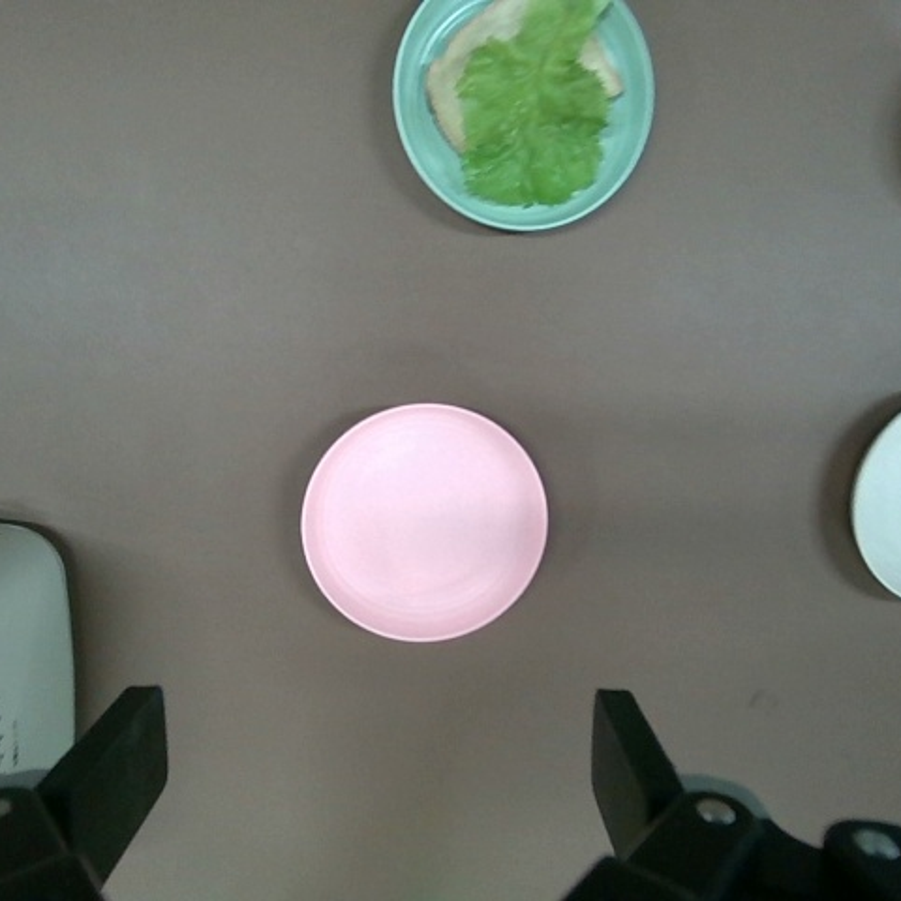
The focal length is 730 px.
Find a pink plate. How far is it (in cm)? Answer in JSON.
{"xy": [423, 519], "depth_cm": 61.0}
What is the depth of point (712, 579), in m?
0.651
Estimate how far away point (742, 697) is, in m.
0.671
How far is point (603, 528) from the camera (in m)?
0.634
